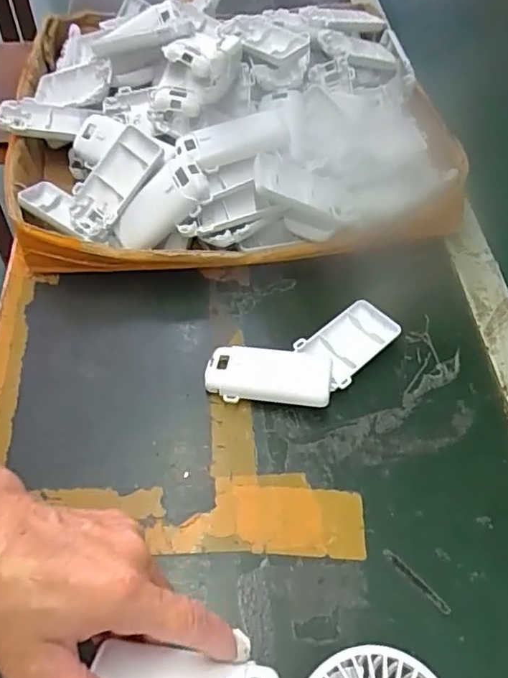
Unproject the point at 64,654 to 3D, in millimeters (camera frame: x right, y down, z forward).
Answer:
(-81, 135, 242)

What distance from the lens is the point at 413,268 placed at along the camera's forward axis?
1.618 ft

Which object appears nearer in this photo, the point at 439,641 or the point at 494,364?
the point at 439,641

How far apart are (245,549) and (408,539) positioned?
10.9 centimetres

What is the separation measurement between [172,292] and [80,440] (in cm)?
15.4

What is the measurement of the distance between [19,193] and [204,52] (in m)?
0.20

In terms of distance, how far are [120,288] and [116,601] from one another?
30.3cm

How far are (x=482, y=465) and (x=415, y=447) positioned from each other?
49 mm

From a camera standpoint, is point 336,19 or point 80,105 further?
point 336,19

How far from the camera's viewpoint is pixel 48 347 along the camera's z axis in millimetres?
453

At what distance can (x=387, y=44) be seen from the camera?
1.953 ft

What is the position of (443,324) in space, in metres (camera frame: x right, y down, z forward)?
(0.161, -0.013, 0.474)

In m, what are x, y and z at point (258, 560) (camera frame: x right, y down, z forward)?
(0.003, 0.142, 0.360)

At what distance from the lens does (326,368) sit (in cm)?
42.7

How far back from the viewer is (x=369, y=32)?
2.024 feet

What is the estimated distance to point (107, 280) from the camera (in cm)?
49.5

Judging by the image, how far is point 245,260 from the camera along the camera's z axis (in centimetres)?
46.6

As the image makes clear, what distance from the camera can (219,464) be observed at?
0.40 meters

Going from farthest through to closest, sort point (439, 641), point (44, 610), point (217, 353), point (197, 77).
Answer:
point (197, 77)
point (217, 353)
point (439, 641)
point (44, 610)

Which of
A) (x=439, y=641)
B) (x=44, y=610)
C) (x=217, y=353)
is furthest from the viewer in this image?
(x=217, y=353)

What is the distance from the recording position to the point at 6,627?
24.0cm

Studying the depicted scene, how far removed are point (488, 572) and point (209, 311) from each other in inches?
11.04

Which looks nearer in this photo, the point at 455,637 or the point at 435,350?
the point at 455,637
